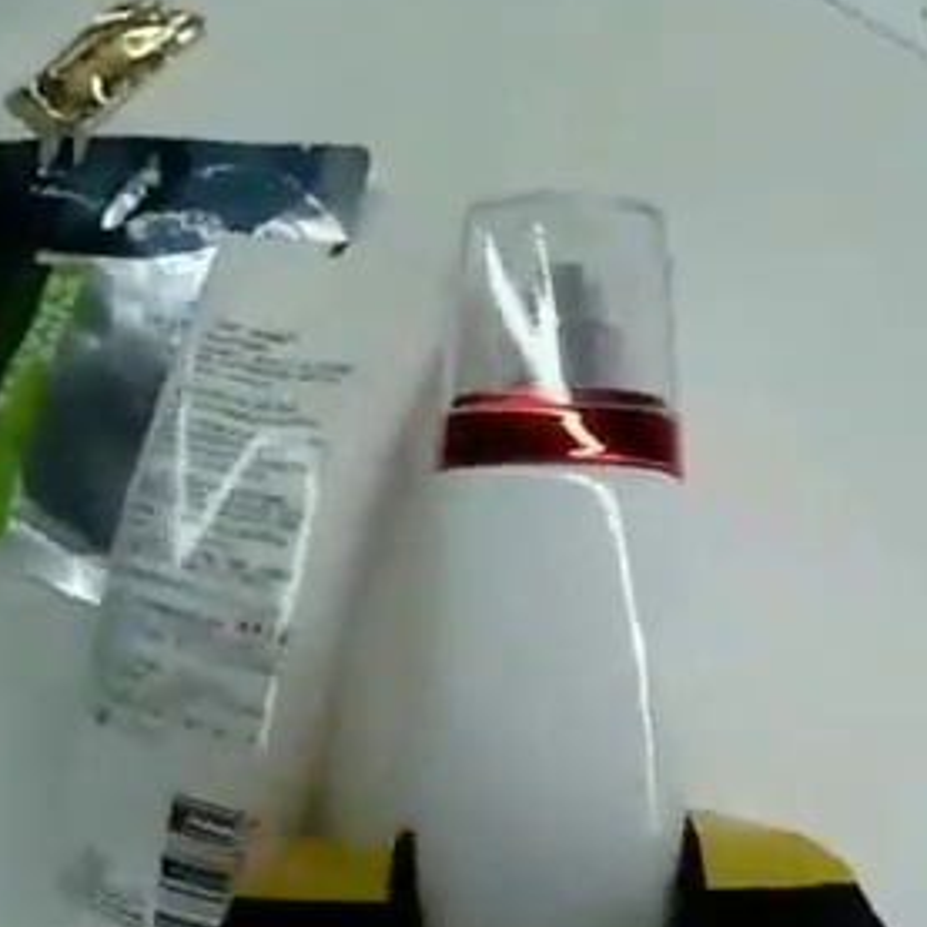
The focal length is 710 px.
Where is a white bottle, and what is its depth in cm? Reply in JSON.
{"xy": [543, 818], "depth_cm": 8.9}
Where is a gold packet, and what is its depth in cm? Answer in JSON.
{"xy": [135, 31], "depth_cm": 17.2}
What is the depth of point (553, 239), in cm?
10.9
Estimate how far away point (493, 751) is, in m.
0.09
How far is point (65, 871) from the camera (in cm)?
11.9
